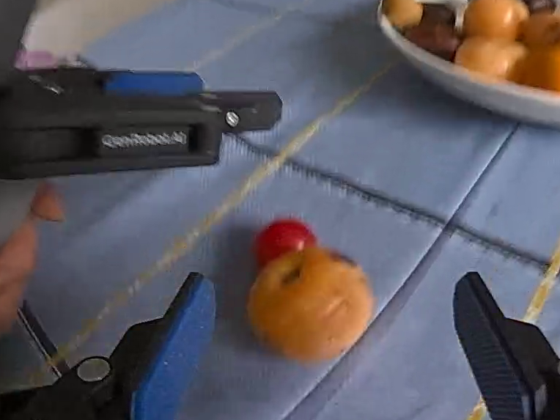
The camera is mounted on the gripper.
Tell me if the orange-yellow fruit seen at <308, 308> is wider than 2 cm. Answer yes or no. -> yes
How far back from the lens is the orange-yellow fruit seen at <308, 308>, in centimeters? -> approx. 14.6 cm
How far does the camera sit from the small red fruit seen at <284, 236>, in centimeters? -> approx. 18.3 cm
